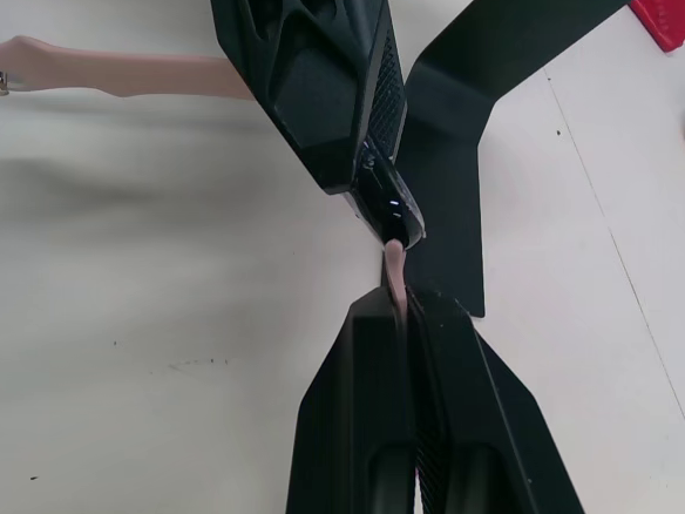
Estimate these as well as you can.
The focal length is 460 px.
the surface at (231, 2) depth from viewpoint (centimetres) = 7
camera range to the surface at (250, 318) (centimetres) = 15
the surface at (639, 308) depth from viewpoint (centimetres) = 27
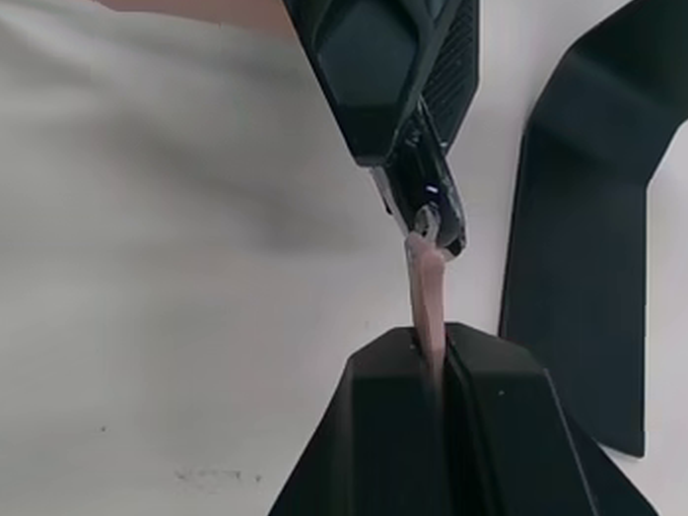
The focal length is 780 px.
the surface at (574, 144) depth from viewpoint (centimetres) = 24
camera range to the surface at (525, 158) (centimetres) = 23
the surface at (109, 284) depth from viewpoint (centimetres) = 16
